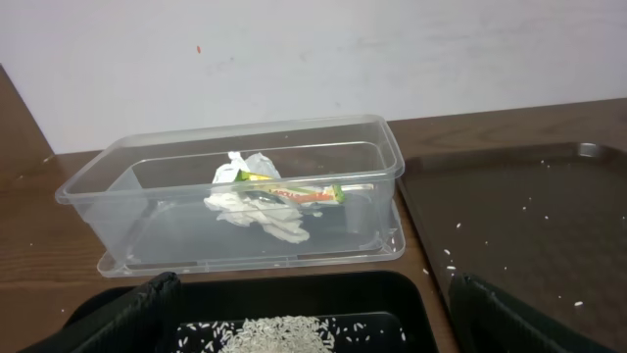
point (238, 198) z-depth - 28.0 cm
depth to point (259, 161) - 38.4 cm
distance from camera to point (464, 30) - 53.1 cm
